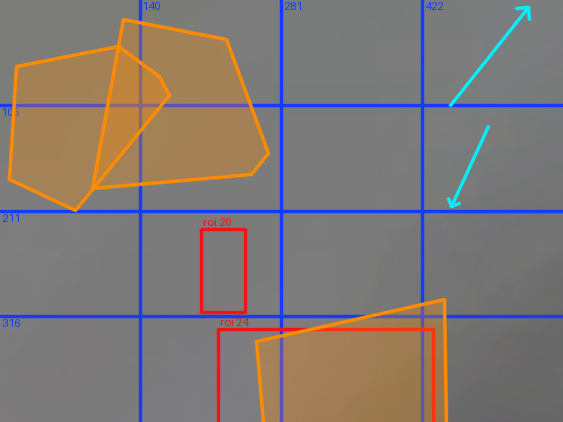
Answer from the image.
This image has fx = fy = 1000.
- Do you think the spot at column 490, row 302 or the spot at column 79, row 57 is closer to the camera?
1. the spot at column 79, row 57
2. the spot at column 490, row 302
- 1.
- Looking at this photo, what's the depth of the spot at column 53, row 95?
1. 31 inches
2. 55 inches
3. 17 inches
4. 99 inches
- 3.
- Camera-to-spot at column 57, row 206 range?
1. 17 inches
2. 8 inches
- 1.
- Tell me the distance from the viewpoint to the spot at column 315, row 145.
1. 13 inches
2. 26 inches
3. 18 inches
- 3.
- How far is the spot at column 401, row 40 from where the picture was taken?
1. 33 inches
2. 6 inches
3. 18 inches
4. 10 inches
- 3.
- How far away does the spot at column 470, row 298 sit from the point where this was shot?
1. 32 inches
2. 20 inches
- 2.
